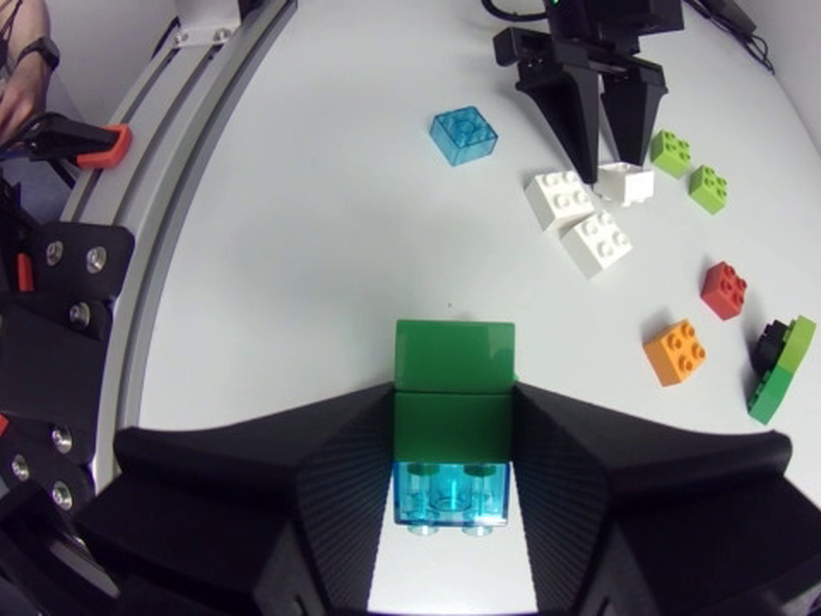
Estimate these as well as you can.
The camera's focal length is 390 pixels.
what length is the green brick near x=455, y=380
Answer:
1.2 in
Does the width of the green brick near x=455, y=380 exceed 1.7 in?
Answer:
No
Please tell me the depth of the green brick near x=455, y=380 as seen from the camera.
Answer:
3.9 in
